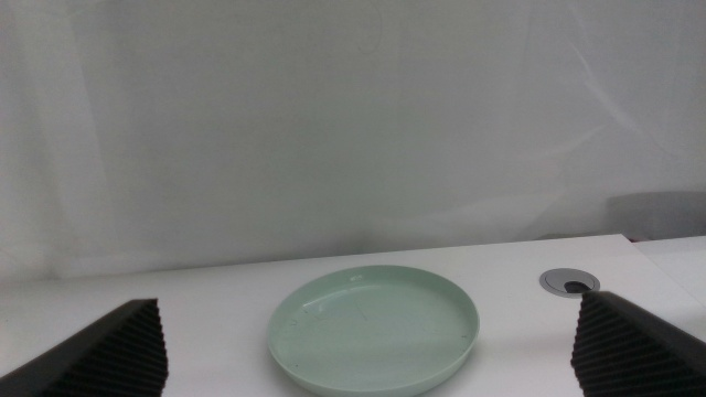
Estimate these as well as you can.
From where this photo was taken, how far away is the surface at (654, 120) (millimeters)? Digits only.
612
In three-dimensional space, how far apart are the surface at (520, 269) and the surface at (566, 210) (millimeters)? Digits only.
152
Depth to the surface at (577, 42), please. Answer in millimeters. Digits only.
565
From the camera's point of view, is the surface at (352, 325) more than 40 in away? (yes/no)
No.
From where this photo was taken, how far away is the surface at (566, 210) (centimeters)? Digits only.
64.2
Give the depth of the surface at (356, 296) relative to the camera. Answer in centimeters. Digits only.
50.7
